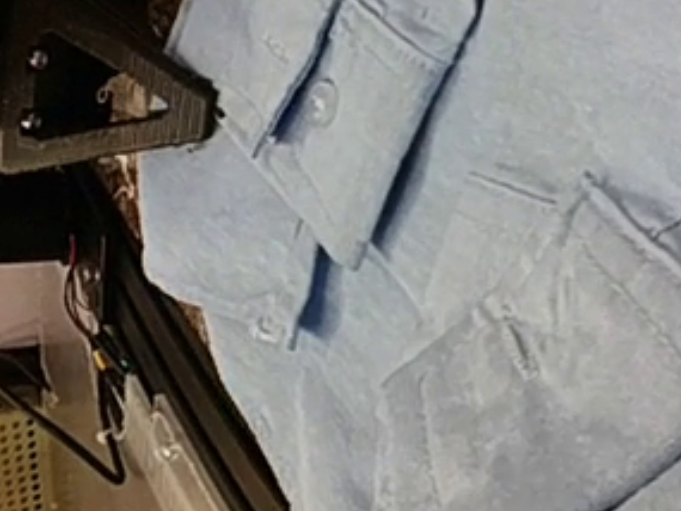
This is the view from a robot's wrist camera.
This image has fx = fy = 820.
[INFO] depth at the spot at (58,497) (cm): 82.2
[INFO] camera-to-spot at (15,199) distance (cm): 51.3
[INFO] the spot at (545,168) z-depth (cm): 14.5
